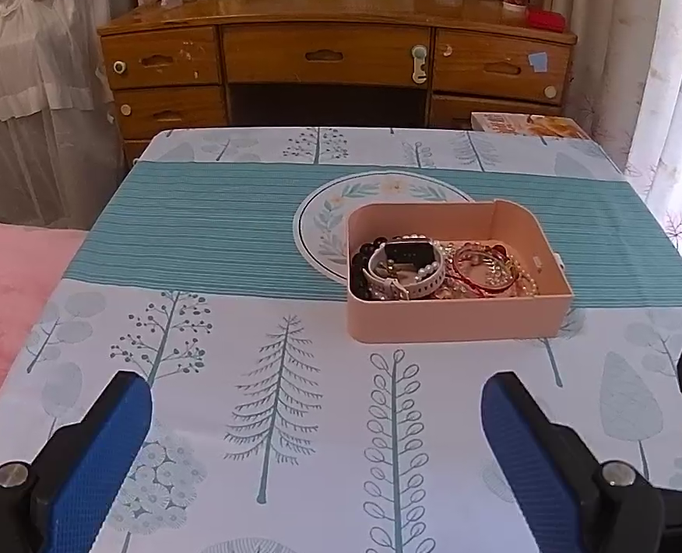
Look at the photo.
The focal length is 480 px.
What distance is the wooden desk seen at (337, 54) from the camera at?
Its depth is about 40.3 inches.
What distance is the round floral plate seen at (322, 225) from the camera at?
Its depth is about 19.3 inches.
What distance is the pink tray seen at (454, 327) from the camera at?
Its depth is about 14.3 inches.
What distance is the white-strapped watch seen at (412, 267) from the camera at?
Its depth is about 16.5 inches.
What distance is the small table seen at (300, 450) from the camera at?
Its depth is about 12.1 inches.
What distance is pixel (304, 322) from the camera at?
Its depth is about 15.5 inches.
